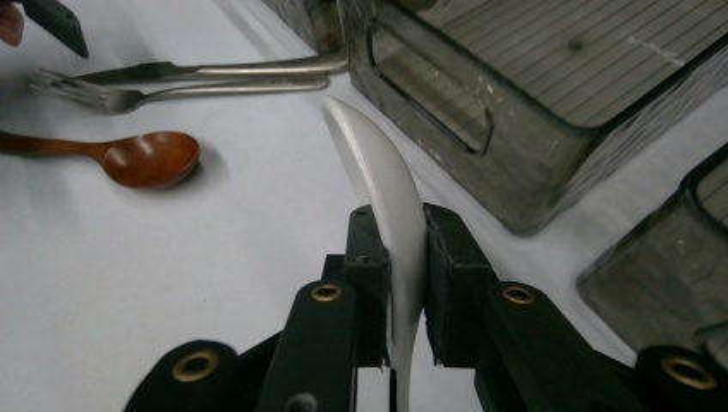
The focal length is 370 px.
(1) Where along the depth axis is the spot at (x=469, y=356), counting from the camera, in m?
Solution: About 0.076 meters
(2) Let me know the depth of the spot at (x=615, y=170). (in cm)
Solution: About 18.6 centimeters
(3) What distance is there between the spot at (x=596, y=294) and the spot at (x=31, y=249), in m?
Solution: About 0.284 meters
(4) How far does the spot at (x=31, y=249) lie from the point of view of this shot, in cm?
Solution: About 20.5 centimeters
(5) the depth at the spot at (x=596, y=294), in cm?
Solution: About 14.9 centimeters
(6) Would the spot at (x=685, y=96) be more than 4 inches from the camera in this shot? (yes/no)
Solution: Yes
